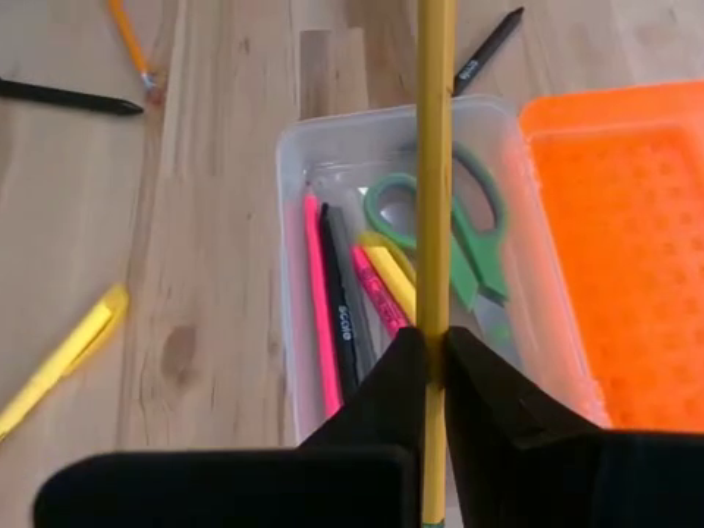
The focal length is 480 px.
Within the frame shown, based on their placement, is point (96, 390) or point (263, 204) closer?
point (96, 390)

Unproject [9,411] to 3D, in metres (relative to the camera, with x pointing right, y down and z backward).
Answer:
(-0.168, 0.073, -0.244)

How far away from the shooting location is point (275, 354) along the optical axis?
254 millimetres

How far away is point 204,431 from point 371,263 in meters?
0.120

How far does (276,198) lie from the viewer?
287 millimetres

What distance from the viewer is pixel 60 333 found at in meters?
0.266

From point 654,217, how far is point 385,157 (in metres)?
0.160

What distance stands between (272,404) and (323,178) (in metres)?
0.129

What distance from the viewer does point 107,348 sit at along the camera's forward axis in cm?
26.1

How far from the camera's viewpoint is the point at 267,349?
0.836 feet

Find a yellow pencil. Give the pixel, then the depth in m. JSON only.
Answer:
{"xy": [433, 176], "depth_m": 0.095}

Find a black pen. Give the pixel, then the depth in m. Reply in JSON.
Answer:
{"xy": [343, 314], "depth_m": 0.246}

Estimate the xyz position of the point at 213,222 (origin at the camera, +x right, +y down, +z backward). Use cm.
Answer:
(-8.0, -2.4, -28.4)

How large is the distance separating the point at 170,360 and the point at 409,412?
0.721 feet

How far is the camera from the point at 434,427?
9.3cm

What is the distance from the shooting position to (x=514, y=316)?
0.793 ft

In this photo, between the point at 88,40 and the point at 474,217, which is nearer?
the point at 474,217

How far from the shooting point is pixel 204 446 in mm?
240

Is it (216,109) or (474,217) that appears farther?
(216,109)
